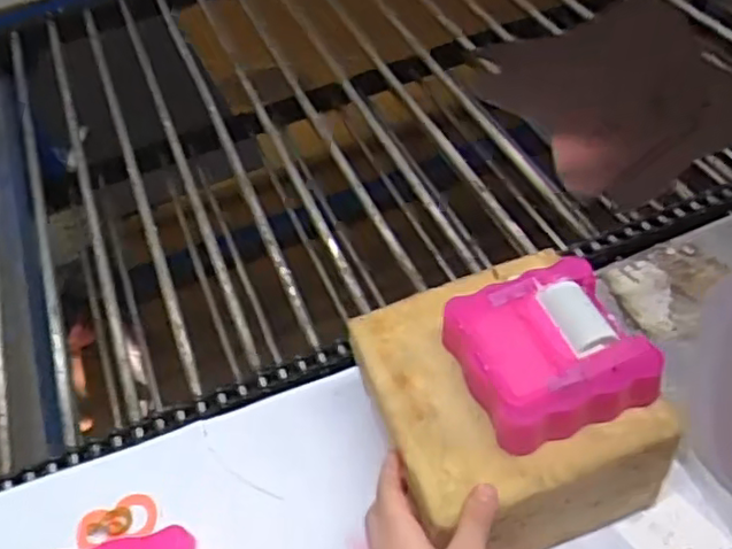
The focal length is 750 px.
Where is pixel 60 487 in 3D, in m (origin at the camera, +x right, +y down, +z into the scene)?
(-0.243, 0.169, 0.595)

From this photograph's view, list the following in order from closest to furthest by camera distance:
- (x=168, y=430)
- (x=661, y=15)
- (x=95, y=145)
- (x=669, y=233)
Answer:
(x=168, y=430), (x=669, y=233), (x=661, y=15), (x=95, y=145)

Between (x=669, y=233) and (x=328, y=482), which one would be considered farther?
(x=669, y=233)

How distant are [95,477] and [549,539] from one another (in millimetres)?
352

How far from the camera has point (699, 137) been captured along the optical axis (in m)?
0.795

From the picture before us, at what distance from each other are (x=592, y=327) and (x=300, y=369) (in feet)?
0.962

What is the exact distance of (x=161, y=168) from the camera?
1.416 m

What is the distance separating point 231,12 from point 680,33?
0.712 meters

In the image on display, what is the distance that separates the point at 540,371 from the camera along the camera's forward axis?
1.495 feet

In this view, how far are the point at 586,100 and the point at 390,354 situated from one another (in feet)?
1.628

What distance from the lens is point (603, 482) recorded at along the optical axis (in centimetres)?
47.6

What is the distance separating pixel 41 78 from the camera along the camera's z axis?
1196 mm

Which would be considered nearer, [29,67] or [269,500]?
[269,500]

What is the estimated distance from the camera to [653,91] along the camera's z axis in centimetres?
87.5

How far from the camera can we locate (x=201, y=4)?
122.6cm

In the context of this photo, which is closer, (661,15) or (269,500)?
(269,500)

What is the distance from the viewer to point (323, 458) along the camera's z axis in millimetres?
578

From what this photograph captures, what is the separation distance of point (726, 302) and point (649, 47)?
0.420m

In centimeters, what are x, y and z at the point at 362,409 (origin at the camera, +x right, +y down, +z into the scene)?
(-0.3, 10.8, 60.2)

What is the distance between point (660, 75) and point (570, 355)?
0.568 m

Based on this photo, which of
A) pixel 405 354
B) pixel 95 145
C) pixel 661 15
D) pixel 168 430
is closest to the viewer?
pixel 405 354

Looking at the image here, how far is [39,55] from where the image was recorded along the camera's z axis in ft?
3.826

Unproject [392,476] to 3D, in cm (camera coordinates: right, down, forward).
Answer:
(1.6, 12.4, 45.9)
